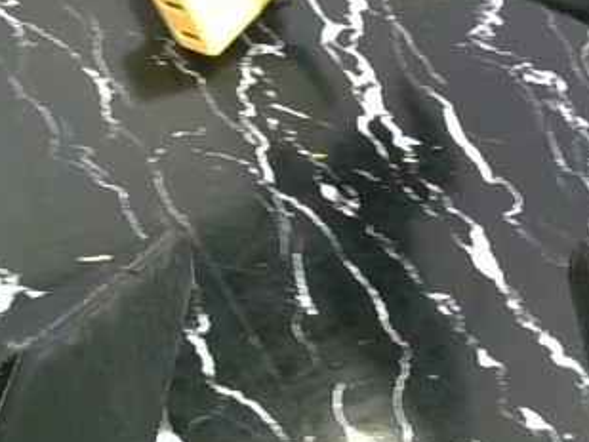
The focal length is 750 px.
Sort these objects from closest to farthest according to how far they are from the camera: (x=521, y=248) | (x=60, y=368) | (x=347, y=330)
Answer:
(x=60, y=368) < (x=347, y=330) < (x=521, y=248)

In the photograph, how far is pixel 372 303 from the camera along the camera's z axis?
0.326 meters

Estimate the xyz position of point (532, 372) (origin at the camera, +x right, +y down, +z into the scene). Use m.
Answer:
(0.111, 0.071, 0.341)

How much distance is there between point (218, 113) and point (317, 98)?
0.175 feet

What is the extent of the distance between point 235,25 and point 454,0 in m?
0.170

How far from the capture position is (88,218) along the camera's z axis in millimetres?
297

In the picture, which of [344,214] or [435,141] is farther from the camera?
[435,141]

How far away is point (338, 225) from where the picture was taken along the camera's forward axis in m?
0.337

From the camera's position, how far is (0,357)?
9.2cm

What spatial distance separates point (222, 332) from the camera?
296mm

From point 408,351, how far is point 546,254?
10.6cm

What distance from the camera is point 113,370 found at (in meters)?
0.115

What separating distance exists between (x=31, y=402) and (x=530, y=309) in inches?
12.00

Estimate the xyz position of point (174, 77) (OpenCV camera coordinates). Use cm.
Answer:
(-5.3, -6.5, 34.0)

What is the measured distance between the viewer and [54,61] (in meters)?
0.321

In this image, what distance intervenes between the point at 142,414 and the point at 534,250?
28.9 centimetres

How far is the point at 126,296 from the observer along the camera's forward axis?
0.119 meters

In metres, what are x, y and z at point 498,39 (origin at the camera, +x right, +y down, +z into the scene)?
(0.126, -0.112, 0.442)

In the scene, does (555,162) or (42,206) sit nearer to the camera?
(42,206)

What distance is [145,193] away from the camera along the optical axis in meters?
0.310

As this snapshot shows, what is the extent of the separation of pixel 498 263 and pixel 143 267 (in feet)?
0.873

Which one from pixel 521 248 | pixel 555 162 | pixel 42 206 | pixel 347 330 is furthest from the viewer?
pixel 555 162
